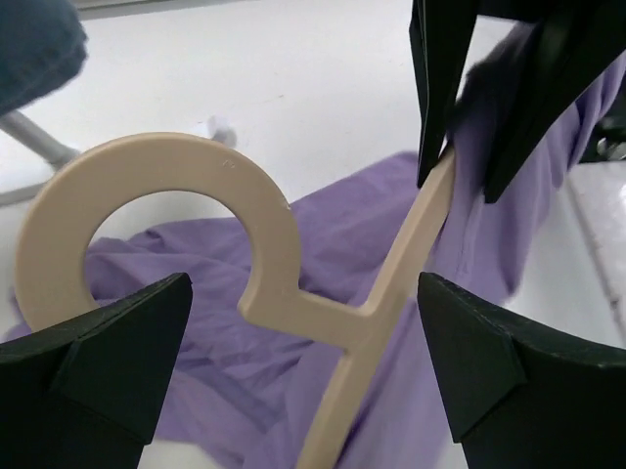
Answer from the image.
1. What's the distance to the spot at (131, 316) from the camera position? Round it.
0.11 m
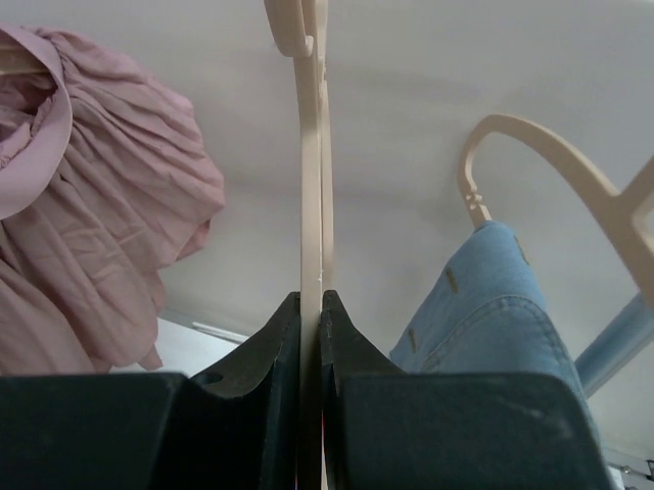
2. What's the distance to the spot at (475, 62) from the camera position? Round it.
0.37 m
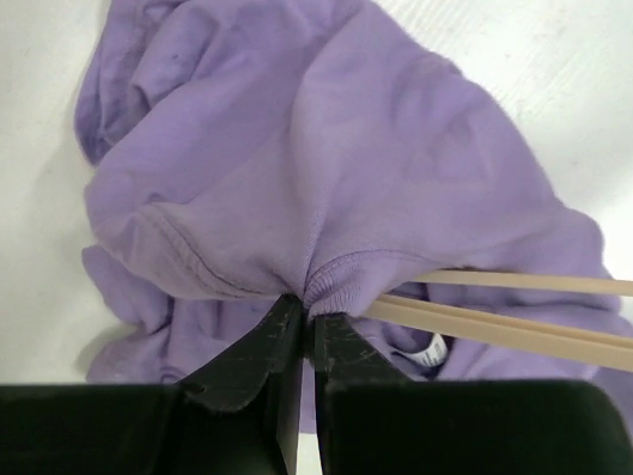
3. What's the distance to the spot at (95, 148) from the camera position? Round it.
0.25 m
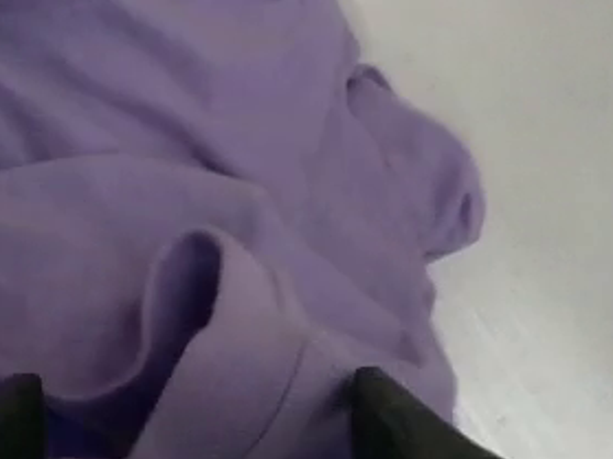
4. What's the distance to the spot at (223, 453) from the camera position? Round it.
0.15 m
